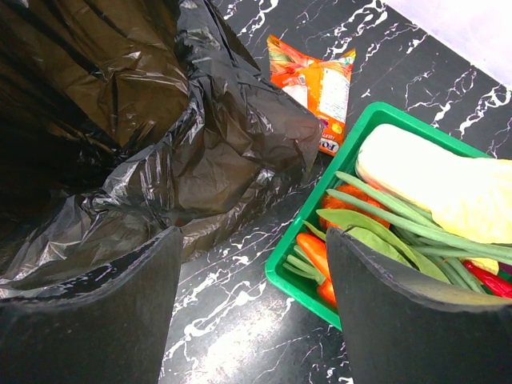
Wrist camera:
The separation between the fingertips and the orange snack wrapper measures 302 millimetres.
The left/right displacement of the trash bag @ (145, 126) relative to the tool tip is 149 millimetres left.
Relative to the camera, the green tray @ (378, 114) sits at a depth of 370 millimetres.
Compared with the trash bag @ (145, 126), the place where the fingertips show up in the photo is lower.
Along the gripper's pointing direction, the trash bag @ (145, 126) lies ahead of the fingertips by 258 millimetres.
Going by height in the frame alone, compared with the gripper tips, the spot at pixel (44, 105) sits higher.
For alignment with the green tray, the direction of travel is right.
